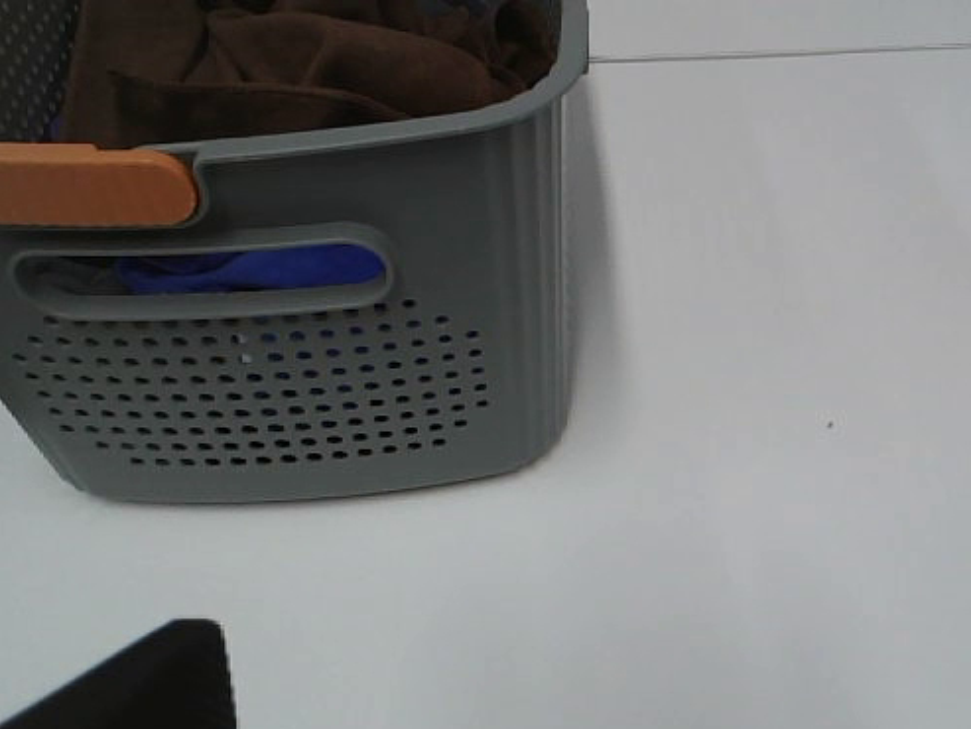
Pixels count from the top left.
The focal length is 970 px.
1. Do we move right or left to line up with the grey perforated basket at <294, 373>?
Left
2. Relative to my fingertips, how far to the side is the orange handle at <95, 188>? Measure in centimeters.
15.3 cm to the left
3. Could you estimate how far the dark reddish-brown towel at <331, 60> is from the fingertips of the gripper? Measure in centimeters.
44.0 cm
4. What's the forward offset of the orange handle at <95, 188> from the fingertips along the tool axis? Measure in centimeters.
19.8 cm
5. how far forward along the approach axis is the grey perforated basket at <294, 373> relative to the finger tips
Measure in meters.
0.254 m
